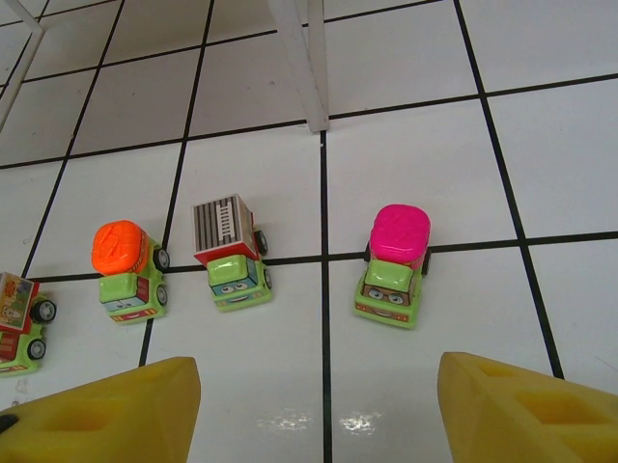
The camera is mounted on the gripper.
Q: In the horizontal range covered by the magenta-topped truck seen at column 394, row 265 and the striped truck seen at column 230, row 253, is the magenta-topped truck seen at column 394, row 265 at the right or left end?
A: right
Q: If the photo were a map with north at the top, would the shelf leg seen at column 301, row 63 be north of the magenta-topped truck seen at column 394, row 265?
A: yes
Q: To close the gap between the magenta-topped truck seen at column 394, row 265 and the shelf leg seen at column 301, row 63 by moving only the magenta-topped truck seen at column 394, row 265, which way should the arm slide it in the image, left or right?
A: left
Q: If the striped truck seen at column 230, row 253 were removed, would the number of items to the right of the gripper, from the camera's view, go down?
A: no
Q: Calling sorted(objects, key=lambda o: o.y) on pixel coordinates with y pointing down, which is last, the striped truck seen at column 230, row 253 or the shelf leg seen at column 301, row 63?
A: the striped truck
